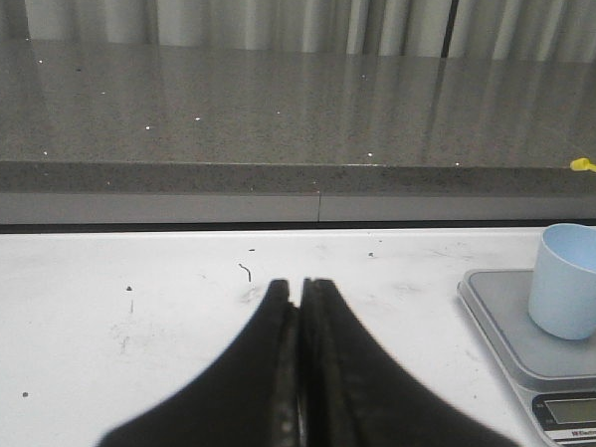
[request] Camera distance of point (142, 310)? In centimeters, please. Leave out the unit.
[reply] 49.5
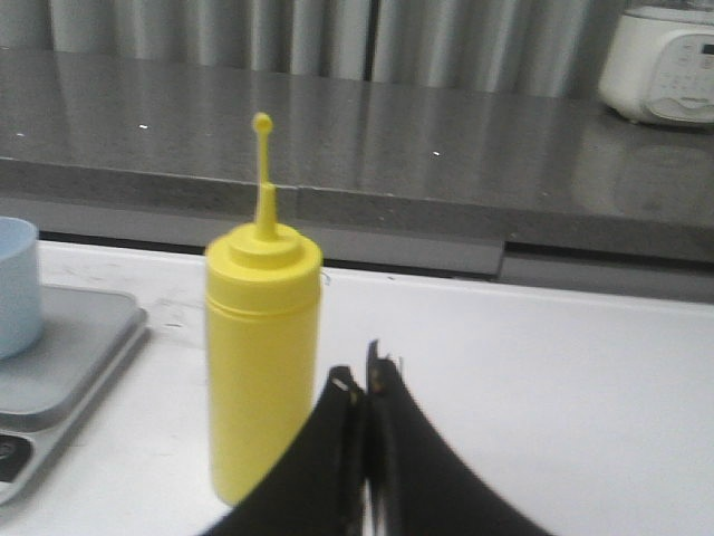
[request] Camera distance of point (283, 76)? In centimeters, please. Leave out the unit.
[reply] 103.8
